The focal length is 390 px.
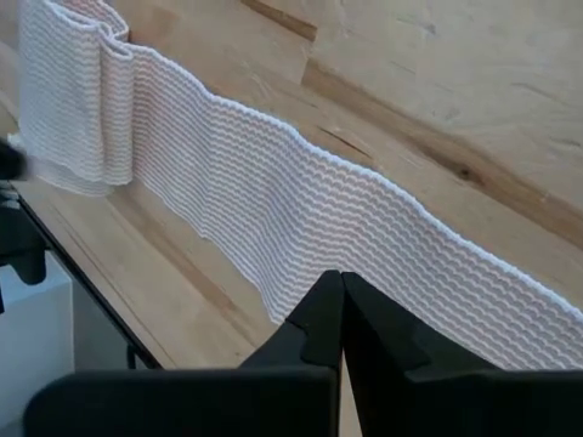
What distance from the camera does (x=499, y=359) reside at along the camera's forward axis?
123 millimetres

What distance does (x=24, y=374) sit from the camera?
261.8cm

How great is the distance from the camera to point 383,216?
0.137 metres

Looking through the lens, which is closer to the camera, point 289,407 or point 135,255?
point 289,407

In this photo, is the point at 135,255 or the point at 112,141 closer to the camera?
the point at 112,141

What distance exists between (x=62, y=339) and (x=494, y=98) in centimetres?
318.0

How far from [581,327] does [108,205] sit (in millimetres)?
269

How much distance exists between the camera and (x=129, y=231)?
0.264 m

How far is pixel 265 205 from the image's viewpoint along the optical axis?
0.561ft

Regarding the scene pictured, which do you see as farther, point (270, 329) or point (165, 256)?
point (165, 256)

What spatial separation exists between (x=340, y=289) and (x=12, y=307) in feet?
9.243

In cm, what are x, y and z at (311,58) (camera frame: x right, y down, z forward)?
(0.7, -5.7, 13.9)

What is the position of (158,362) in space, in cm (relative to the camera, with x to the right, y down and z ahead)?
(-9.8, 10.6, 29.0)

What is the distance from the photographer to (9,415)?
105.52 inches

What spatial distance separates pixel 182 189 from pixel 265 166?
0.064m

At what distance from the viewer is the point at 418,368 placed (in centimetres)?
5.7

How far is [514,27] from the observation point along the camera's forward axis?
98mm
